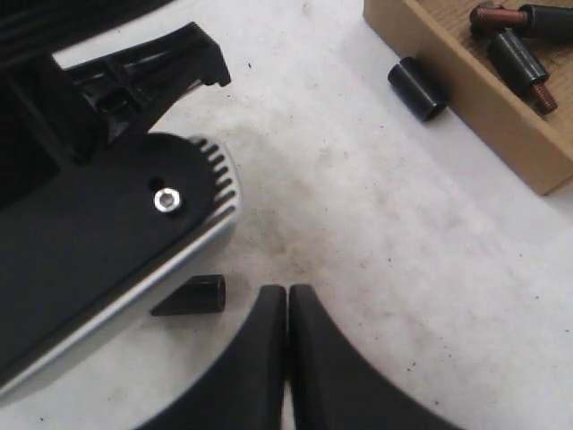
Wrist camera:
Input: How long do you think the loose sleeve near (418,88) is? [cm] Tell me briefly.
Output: I'd put the loose sleeve near (418,88) at 3.7 centimeters.
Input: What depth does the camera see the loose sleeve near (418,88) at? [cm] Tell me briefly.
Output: The loose sleeve near (418,88) sits about 24.1 centimeters away.
